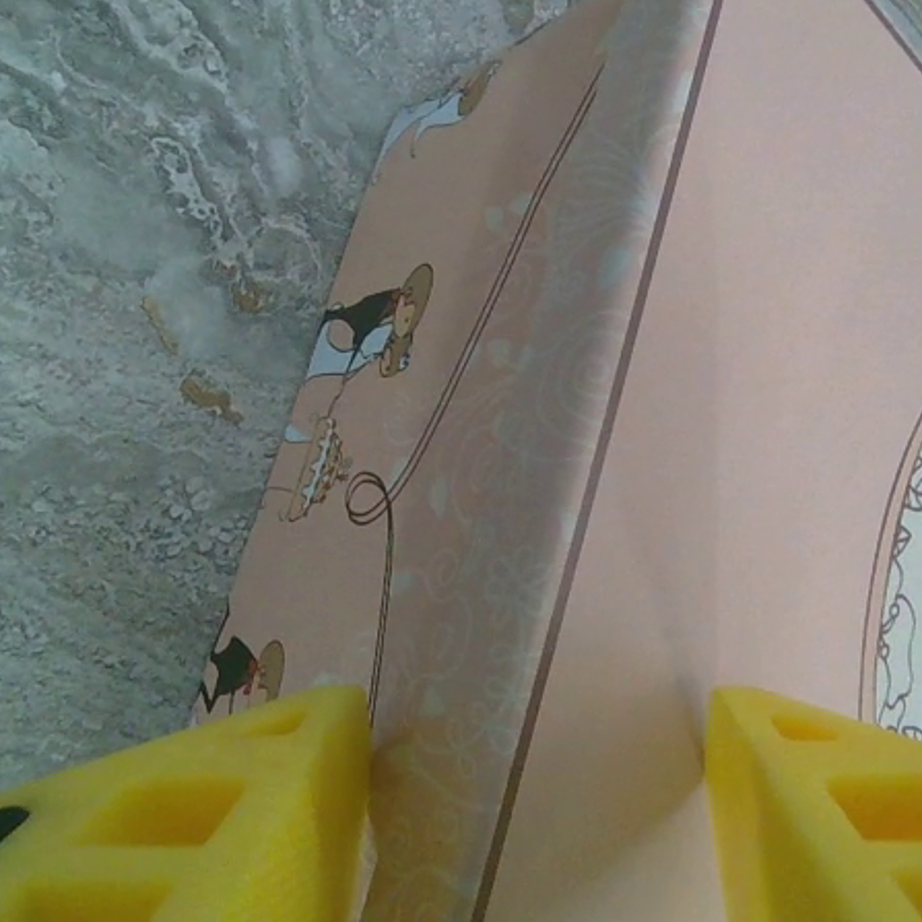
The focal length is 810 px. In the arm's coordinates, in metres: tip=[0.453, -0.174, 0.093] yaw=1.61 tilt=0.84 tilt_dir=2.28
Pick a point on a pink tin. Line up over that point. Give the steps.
Pink tin: pixel (826, 407)
Going straight down, the gripper lands at: (527, 727)
Gap right in the image ≈ 0.046 m
Gap up in the image ≈ 0.038 m
Image right, in the arm's axes = (cos(yaw), sin(yaw)) = (cos(1.61), sin(1.61)) = (-0.039, 0.999)
Image up, in the arm's axes = (-sin(yaw), cos(yaw)) = (-0.999, -0.039)
Move = gap right × image right + gap up × image up = 0.046 × (-0.039, 0.999) + 0.038 × (-0.999, -0.039) = (-0.040, 0.044) m
New position = tip + move = (0.453, -0.174) + (-0.040, 0.044) = (0.413, -0.130) m
Length of the move = √((-0.040)² + 0.044²) = 0.059 m
Lined up before moving (within 0.02 m)? 0.059 ≥ 0.02, so no
